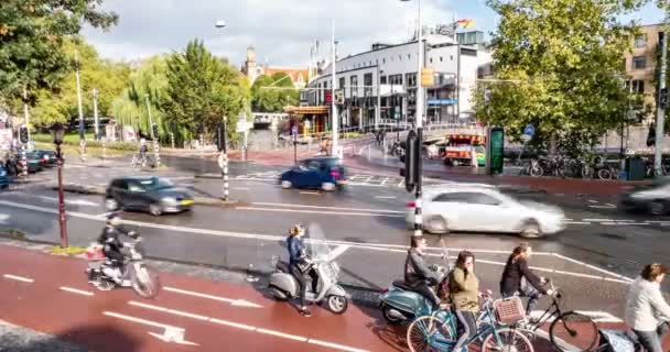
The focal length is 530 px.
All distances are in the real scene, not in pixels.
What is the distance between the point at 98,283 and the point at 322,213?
9.91 m

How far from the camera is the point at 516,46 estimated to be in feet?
95.6

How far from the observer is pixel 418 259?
848cm

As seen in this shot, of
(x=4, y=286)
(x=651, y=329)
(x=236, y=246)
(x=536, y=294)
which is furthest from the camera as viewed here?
(x=236, y=246)

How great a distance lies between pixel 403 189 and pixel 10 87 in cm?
1883

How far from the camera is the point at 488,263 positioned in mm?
12938

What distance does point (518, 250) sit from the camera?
8406 millimetres

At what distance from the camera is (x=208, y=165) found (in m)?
41.2

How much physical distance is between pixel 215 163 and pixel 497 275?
112ft

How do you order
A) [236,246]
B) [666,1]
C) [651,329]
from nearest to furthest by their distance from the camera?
[651,329]
[236,246]
[666,1]

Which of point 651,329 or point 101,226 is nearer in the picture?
point 651,329

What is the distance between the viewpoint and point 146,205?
800 inches

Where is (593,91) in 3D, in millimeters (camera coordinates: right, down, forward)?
(13861, -4522, 28453)

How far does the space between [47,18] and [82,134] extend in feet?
137

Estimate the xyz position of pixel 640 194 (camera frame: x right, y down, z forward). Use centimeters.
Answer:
(1127, 67, 1955)

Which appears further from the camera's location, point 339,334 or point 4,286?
point 4,286

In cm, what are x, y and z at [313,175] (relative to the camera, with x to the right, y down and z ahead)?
(-106, -3, 2625)

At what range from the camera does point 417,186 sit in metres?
11.1

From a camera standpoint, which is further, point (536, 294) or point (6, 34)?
point (6, 34)

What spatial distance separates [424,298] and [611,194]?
65.5ft

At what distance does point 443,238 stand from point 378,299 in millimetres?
6195

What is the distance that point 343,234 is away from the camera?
53.7ft

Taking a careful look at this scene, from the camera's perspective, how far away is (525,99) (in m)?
28.0
